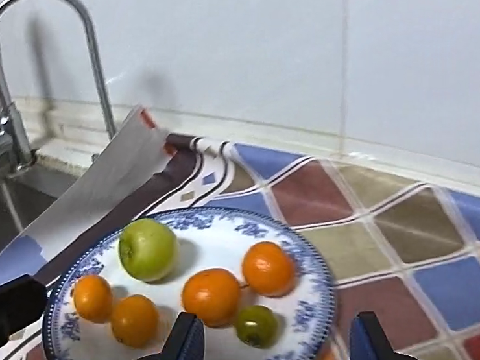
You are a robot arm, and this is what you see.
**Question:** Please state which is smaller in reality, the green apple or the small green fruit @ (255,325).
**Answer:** The small green fruit.

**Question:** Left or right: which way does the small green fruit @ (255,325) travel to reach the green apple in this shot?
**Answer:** Left.

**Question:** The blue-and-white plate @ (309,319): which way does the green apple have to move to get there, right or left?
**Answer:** Right.

